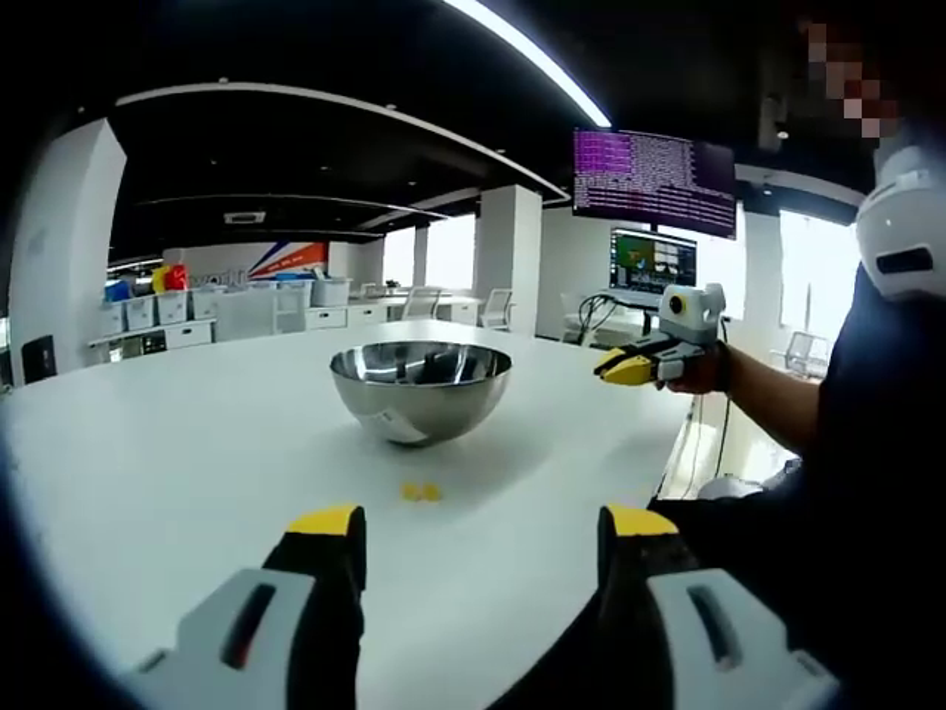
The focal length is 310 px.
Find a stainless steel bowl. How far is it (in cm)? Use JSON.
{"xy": [419, 392], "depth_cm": 24.7}
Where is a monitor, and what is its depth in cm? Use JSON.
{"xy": [648, 178], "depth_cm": 82.3}
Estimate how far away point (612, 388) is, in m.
0.558
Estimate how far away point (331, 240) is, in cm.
587.0
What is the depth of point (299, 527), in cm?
7.5
